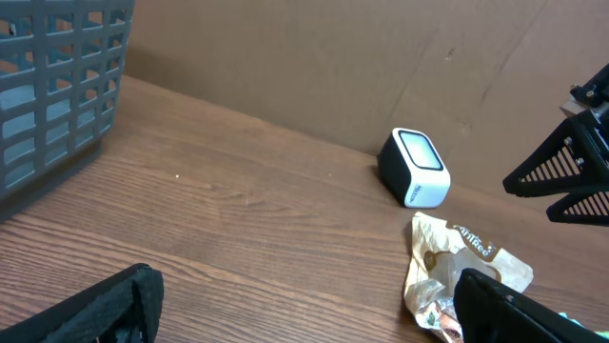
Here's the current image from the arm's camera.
The depth of the spot at (136,74) minus the depth of the spot at (241,199) comes out to 22.5 cm.
The spot at (280,88) is at a depth of 60.0 cm.
The distance from the camera to the spot at (206,87) is 61.3 cm.
The range from the camera to the spot at (374,247) is 39.3 cm.
The depth of the spot at (321,219) is 40.5 cm.
